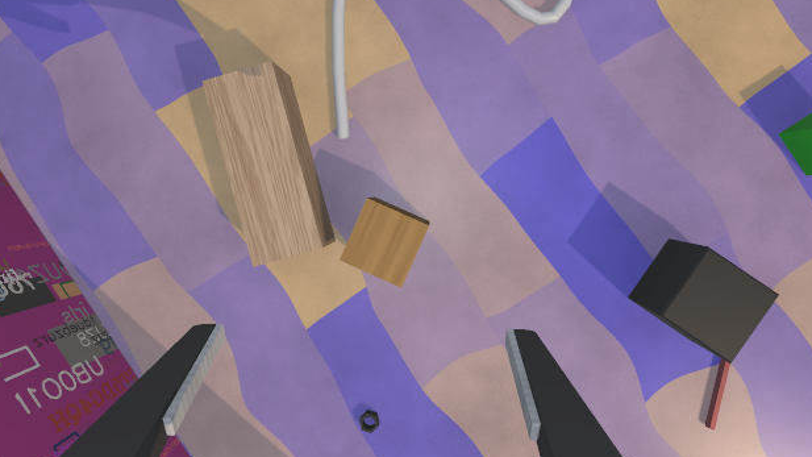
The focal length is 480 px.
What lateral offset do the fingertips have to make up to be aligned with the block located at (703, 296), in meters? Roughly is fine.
Right by 0.15 m
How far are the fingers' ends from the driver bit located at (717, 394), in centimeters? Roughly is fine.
23 cm
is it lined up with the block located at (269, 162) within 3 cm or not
No
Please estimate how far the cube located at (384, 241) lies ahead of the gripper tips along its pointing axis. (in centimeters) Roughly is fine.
11 cm
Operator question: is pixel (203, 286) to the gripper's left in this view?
Yes
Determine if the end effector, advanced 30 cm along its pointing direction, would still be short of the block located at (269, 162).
No
